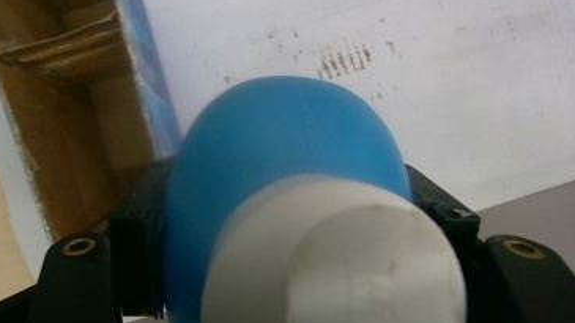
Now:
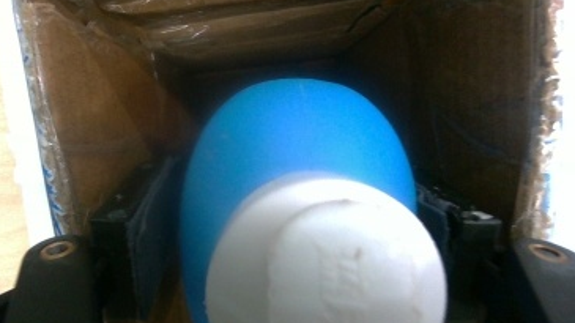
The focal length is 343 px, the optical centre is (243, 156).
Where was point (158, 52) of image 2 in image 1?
[48, 75]
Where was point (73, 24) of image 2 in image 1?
[6, 68]
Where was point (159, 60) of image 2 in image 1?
[50, 78]
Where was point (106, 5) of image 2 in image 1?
[18, 60]
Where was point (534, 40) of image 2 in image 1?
[128, 52]
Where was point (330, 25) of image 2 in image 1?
[121, 52]
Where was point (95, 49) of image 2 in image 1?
[16, 75]
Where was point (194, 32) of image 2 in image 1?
[62, 64]
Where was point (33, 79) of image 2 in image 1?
out of view
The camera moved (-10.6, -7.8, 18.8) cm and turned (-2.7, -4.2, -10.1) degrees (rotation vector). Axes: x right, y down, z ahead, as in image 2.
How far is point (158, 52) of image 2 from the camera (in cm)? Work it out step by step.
In image 1: (48, 75)
Lens distortion: small
Corrected for the turn = (48, 75) rotated by (2.7, 4.2, 10.1) degrees = (95, 31)
Disparity in x = 95 - 158 = -63 px
Pixels from centre = 95 - 243 = -148 px
Depth = (focal length * move right - pixels from centre * move ahead) / disparity = (343 * (-10.6) - (-148) * 18.8) / (-63) = (-3635.8 - (-2782.4)) / (-63) = -853.4 / (-63) = 13.5 cm
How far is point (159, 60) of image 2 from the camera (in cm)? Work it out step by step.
In image 1: (50, 78)
Lens distortion: small
Corrected for the turn = (50, 78) rotated by (2.7, 4.2, 10.1) degrees = (97, 34)
Disparity in x = 97 - 159 = -62 px
Pixels from centre = 97 - 243 = -146 px
Depth = (focal length * move right - pixels from centre * move ahead) / disparity = (343 * (-10.6) - (-146) * 18.8) / (-62) = (-3635.8 - (-2744.8)) / (-62) = -891 / (-62) = 14.4 cm
